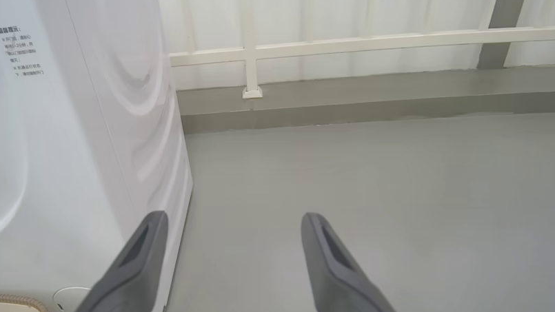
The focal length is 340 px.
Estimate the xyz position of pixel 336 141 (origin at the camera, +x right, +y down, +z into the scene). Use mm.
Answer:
(182, -44, 1139)

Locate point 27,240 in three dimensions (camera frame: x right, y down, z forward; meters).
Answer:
(-0.344, 0.114, 0.411)

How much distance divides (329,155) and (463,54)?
2.575 feet

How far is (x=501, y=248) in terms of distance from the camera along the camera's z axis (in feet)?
2.402

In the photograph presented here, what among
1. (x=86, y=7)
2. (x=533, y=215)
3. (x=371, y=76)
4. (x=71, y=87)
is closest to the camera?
(x=71, y=87)

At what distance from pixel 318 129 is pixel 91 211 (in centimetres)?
92.1

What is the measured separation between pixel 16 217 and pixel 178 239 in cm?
35.6

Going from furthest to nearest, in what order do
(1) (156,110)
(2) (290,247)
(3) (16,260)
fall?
(2) (290,247), (1) (156,110), (3) (16,260)

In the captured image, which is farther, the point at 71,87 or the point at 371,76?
the point at 371,76

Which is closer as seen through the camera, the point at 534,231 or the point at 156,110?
the point at 156,110

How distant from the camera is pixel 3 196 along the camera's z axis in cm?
39.2

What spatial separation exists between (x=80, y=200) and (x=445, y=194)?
0.822 m

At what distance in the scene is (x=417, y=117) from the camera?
125.8 centimetres

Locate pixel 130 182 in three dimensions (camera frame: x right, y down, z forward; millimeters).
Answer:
(-211, 36, 462)

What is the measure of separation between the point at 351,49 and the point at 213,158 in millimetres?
627

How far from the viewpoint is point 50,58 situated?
1.002 ft

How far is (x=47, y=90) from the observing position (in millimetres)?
319

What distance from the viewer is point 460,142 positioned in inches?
43.62

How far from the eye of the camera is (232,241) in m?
0.749

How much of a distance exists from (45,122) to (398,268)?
2.131 ft

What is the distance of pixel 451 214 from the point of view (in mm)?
823

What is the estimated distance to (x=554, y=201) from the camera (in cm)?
85.8

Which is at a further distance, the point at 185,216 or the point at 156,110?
the point at 185,216
